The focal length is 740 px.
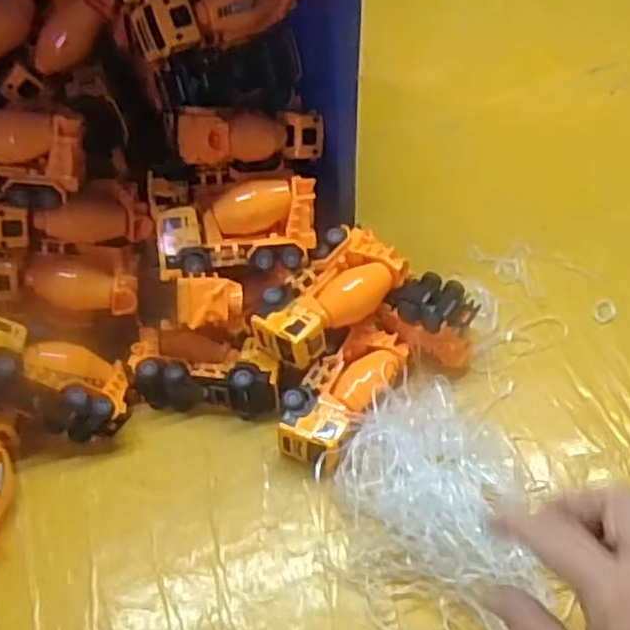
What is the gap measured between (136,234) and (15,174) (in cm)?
8.5

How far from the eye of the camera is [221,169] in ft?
1.69

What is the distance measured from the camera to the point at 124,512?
1.504 feet

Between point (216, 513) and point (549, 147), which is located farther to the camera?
point (549, 147)

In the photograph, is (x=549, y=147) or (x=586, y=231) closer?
(x=586, y=231)

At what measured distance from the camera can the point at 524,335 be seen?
1.746 feet

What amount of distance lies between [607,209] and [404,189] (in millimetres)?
165

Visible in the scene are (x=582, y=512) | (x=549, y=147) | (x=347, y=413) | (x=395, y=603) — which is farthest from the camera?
(x=549, y=147)

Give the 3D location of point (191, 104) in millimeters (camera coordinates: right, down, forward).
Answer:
(-87, -147, 520)

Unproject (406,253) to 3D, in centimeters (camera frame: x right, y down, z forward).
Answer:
(7.1, -4.8, 57.9)

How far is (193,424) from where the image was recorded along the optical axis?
497mm

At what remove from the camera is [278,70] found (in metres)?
0.55

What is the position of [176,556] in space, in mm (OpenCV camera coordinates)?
(-84, 146, 441)

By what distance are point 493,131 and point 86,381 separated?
0.41 meters

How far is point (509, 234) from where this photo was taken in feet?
1.94

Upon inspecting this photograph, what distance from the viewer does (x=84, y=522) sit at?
45.5cm

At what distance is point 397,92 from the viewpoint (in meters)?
0.68

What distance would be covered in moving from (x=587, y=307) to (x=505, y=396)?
0.10 meters

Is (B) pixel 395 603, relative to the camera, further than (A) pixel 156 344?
No

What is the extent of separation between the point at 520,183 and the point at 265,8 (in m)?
0.26

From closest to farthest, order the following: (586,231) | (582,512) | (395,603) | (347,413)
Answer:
(582,512) < (395,603) < (347,413) < (586,231)

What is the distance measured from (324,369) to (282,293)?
56 millimetres

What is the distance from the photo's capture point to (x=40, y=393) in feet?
1.47
